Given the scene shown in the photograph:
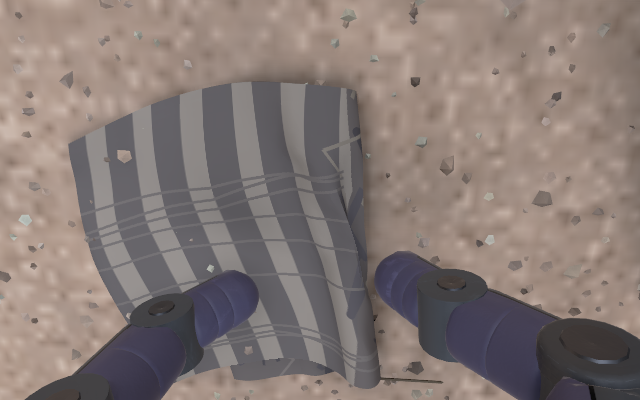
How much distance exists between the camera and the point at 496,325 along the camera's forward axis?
9.4cm

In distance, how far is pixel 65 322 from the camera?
0.18 m

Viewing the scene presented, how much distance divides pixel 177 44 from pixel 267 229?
0.07 meters

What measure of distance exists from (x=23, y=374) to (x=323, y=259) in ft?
0.46

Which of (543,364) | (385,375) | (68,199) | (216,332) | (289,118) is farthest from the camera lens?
(385,375)

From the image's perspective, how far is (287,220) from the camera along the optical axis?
0.16m

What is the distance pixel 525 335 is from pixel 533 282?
0.301 ft

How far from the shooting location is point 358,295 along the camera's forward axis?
0.15 m

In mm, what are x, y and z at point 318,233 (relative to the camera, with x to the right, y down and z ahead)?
(-1, 12, 155)

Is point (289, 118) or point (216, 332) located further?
point (289, 118)

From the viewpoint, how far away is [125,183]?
157 millimetres

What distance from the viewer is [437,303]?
104mm

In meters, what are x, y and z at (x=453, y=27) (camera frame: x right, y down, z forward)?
(0.044, -0.056, 0.141)

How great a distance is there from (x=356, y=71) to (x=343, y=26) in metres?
0.01

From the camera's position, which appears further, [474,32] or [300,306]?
[300,306]

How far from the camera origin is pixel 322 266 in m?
0.16

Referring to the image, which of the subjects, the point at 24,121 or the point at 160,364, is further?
the point at 24,121

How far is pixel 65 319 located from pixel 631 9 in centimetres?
23.5

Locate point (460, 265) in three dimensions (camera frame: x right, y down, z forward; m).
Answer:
(0.055, 0.025, 0.168)

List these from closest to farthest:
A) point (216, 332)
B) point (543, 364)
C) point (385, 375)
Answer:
point (543, 364) → point (216, 332) → point (385, 375)

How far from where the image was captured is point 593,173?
156 millimetres

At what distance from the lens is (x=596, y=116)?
5.89 inches

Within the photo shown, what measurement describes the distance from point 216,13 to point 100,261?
102mm
